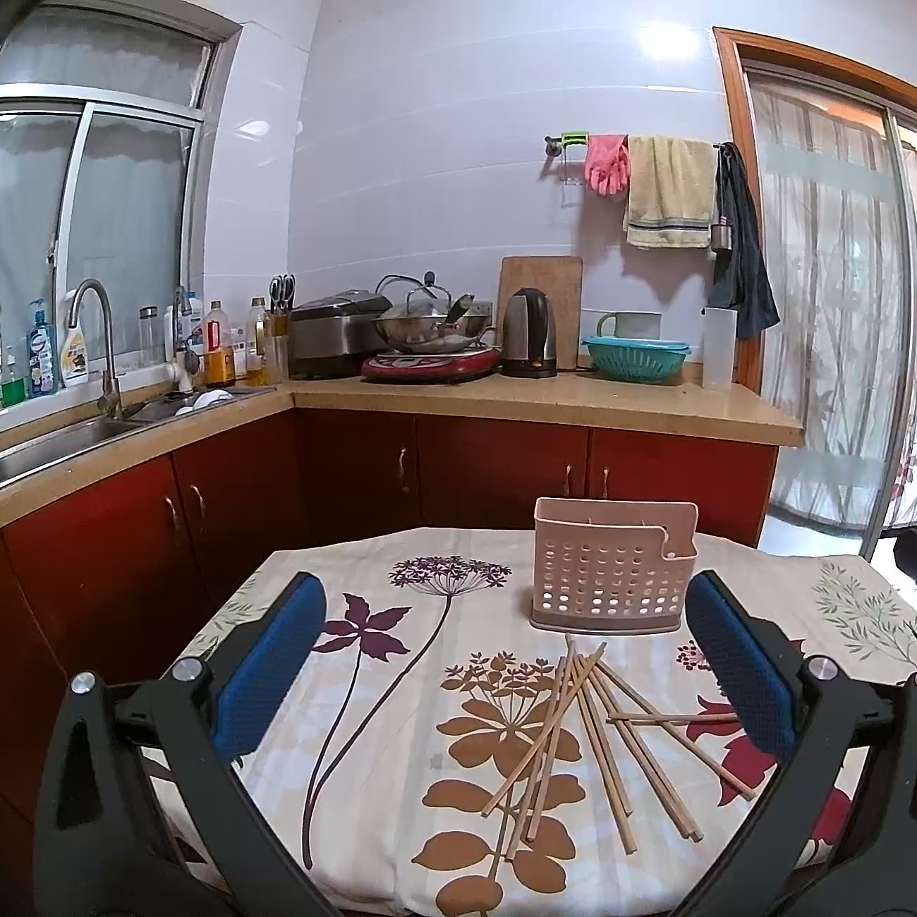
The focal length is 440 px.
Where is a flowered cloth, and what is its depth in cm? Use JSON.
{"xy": [419, 698], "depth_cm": 37.2}
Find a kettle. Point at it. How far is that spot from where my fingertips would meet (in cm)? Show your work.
Where the fingertips would meet: at (505, 569), depth ≈ 13.1 cm
Kettle: at (528, 317), depth ≈ 103.8 cm
Forward = object depth - fingertip depth = 103.8 - 13.1 = 90.7 cm
Right of the fingertips ≈ 5.6 cm
Down from the fingertips ≈ -37.7 cm
Straight-line distance = sqrt(forward^2 + right^2 + down^2) = sqrt(90.7^2 + 5.6^2 + (-37.7)^2) = 98.4 cm
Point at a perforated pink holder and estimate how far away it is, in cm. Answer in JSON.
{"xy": [614, 565], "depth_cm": 43.8}
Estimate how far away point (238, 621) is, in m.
0.449
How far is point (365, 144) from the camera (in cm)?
128.1
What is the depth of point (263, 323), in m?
1.079
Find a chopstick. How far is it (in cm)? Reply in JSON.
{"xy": [563, 705], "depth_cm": 35.9}
